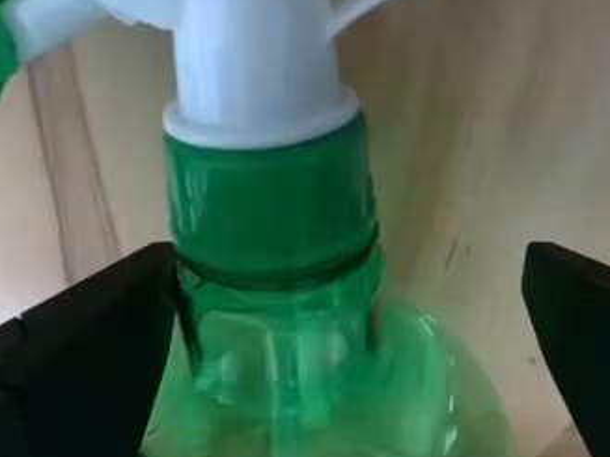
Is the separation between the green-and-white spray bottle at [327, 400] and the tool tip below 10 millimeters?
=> No
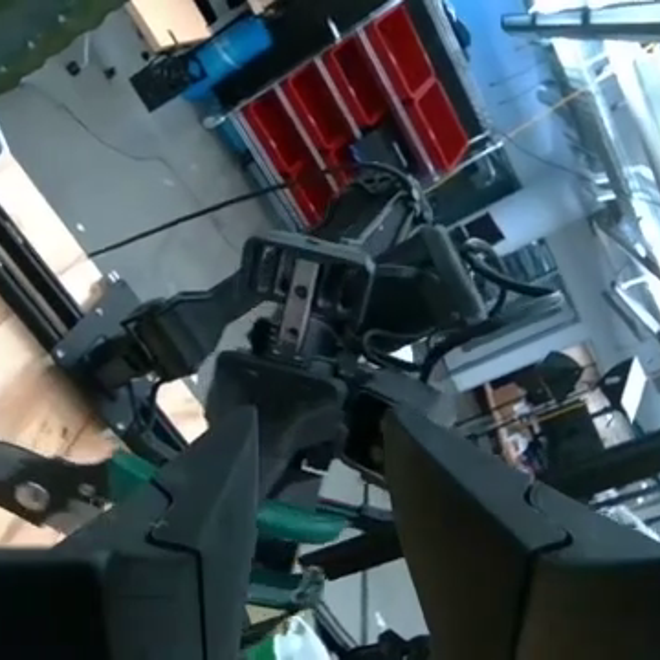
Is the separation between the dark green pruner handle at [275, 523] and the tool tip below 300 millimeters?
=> Yes
